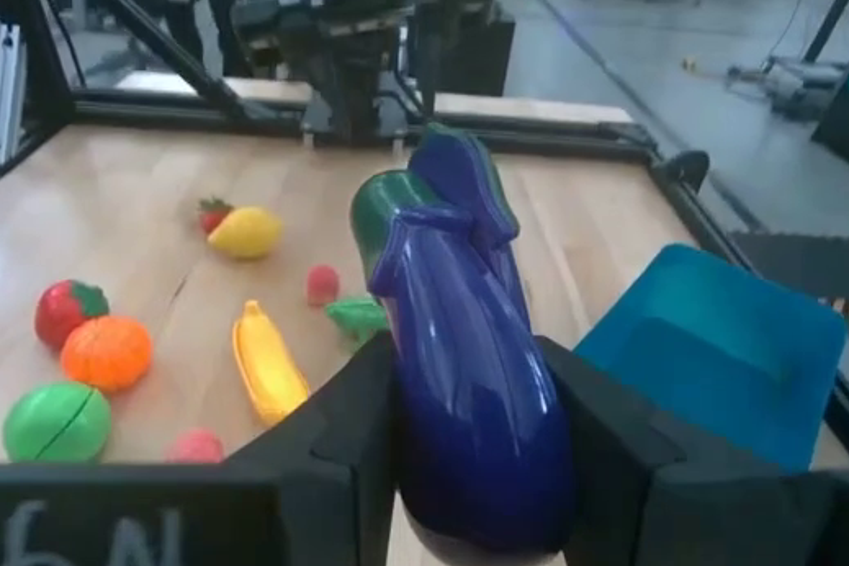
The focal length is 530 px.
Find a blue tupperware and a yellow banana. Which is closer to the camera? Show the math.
Blue tupperware: pixel (712, 337), depth ≈ 42.7 cm
Yellow banana: pixel (275, 383), depth ≈ 32.6 cm
Compare the depths: 32.6 < 42.7
Closer to the camera: yellow banana
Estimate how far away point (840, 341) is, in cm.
35.4
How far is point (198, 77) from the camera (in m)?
0.615
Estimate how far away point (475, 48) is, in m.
2.357
